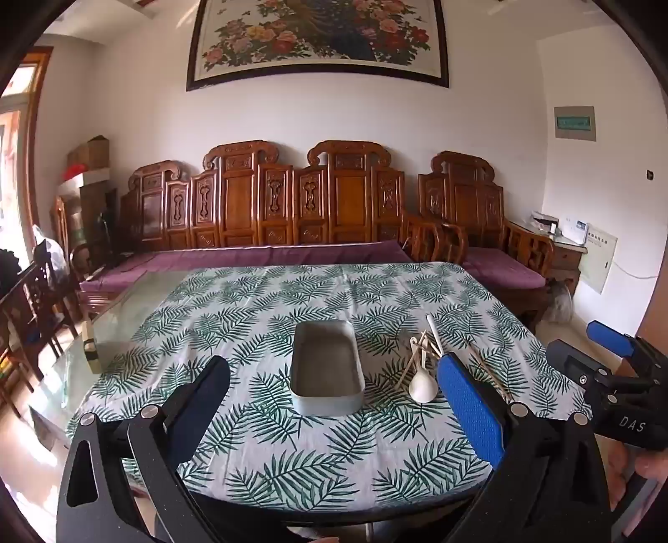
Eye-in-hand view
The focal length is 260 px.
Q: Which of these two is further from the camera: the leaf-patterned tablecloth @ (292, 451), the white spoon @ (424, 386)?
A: white spoon
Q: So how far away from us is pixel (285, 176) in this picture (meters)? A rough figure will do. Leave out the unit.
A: 1.48
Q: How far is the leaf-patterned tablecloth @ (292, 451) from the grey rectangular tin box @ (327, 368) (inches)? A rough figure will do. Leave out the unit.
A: 8
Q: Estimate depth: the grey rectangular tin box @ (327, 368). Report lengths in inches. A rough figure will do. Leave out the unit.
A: 19
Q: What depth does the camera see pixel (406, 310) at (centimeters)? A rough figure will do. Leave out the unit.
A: 69
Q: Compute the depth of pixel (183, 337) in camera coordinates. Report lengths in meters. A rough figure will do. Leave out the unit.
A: 0.56
